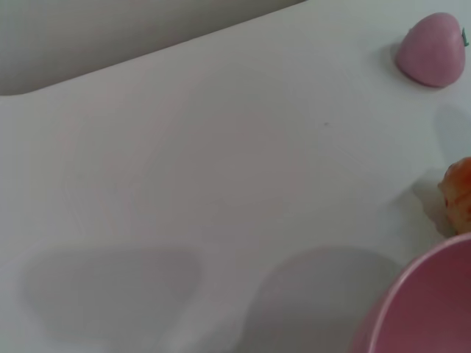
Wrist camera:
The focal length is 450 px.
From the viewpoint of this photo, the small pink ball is 15.9 in away.
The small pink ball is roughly 2.4 in across.
